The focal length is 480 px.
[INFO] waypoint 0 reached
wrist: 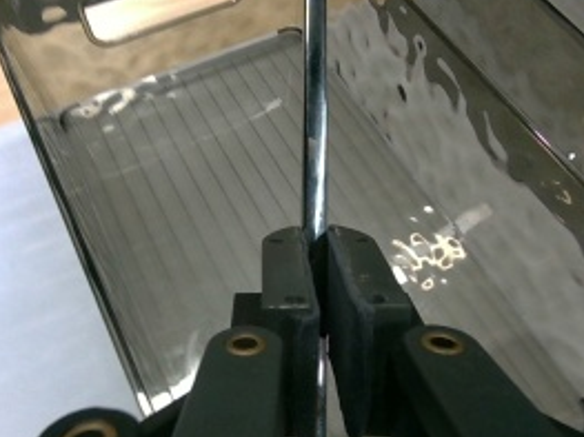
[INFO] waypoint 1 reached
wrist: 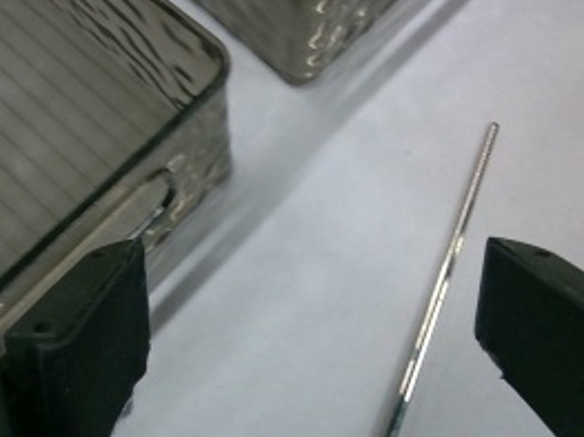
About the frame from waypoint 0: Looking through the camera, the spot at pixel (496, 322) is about 212 millimetres away.
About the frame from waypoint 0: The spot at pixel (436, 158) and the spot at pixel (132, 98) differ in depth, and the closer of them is the spot at pixel (436, 158).
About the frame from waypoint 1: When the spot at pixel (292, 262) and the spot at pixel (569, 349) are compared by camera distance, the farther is the spot at pixel (292, 262).
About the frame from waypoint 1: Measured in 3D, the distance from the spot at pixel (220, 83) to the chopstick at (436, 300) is 125 millimetres.
